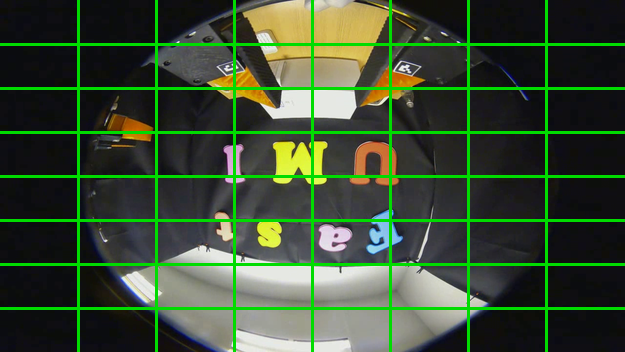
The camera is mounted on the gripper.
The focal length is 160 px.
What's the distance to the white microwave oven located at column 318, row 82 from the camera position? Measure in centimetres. 43.9
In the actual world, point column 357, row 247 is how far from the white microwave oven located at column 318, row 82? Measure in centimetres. 104.5
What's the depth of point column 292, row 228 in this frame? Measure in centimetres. 94.6
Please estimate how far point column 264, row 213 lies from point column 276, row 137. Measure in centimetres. 56.3
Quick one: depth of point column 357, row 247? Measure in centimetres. 89.8
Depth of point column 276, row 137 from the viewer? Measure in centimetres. 93.0
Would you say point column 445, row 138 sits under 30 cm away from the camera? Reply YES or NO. NO
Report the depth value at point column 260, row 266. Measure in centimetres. 102.9
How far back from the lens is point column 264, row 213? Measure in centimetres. 96.2
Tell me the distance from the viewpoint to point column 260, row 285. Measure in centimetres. 104.8
